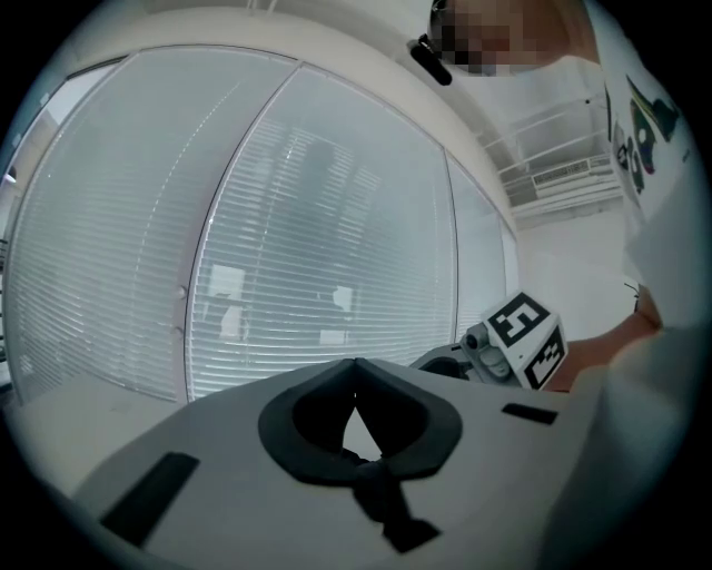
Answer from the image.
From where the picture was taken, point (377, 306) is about 57.7 centimeters away.
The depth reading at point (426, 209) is 76.9 centimeters.
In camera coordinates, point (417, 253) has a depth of 70.4 centimeters.
